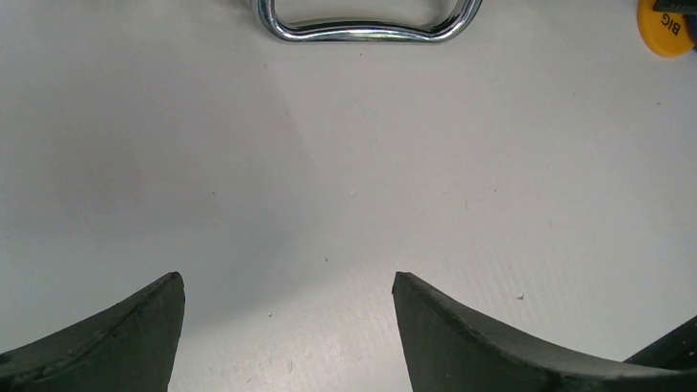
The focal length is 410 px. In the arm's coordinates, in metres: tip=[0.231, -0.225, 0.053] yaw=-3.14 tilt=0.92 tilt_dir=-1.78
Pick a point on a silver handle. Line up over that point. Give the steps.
Silver handle: at (331, 31)
Where the gripper would land: (263, 270)
Offset right in the picture ≈ 0.032 m
Offset up in the picture ≈ 0.114 m
Picture right, in the arm's axes = (cos(yaw), sin(yaw)) = (cos(-3.14), sin(-3.14)) = (-1.000, -0.002)
Picture up, in the arm's axes = (-sin(yaw), cos(yaw)) = (0.002, -1.000)
Move = offset right × picture right + offset up × picture up = 0.032 × (-1.000, -0.002) + 0.114 × (0.002, -1.000) = (-0.032, -0.114) m
Goal = tip + move = (0.231, -0.225) + (-0.032, -0.114) = (0.199, -0.339) m
Distance to move = √((-0.032)² + (-0.114)²) = 0.118 m
Lined up to begin with (within 0.02 m)? 0.118 ≥ 0.02, so no
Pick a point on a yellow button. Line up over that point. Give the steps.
Yellow button: at (662, 26)
Where the gripper would land: (263, 270)
Offset right in the picture ≈ 0.249 m
Offset up in the picture ≈ 0.145 m
Picture right, in the arm's axes = (cos(yaw), sin(yaw)) = (cos(-3.14), sin(-3.14)) = (-1.000, -0.002)
Picture up, in the arm's axes = (-sin(yaw), cos(yaw)) = (0.002, -1.000)
Move = offset right × picture right + offset up × picture up = 0.249 × (-1.000, -0.002) + 0.145 × (0.002, -1.000) = (-0.249, -0.145) m
Goal = tip + move = (0.231, -0.225) + (-0.249, -0.145) = (-0.018, -0.370) m
Distance to move = √((-0.249)² + (-0.145)²) = 0.288 m
Lined up to begin with (within 0.02 m)? 0.288 ≥ 0.02, so no
